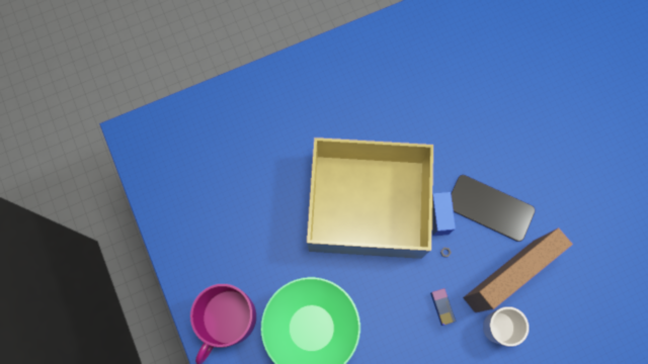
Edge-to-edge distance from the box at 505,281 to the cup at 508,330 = 0.012 metres
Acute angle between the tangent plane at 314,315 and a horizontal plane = 0 degrees
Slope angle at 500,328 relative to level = 0 degrees
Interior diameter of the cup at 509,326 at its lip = 0.055 metres
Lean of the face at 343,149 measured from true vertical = 0 degrees
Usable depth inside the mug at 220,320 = 0.087 metres
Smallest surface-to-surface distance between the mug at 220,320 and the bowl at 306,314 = 0.014 metres
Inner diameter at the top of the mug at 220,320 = 0.091 metres
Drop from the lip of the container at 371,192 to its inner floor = 0.099 metres
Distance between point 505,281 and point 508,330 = 0.144 metres
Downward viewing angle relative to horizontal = 76 degrees
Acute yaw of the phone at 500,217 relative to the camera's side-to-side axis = 26 degrees
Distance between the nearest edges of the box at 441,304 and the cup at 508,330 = 0.047 metres
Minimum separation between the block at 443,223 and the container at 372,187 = 0.008 metres
